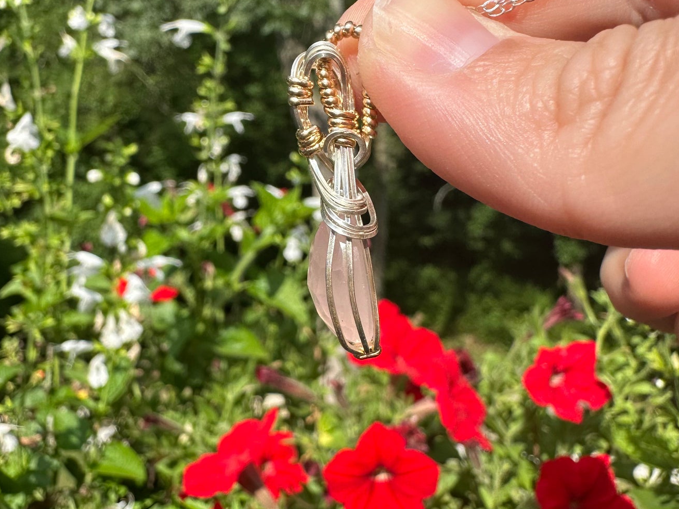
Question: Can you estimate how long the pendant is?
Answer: 0.040 m

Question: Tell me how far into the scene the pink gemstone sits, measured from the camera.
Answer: 0.127 m

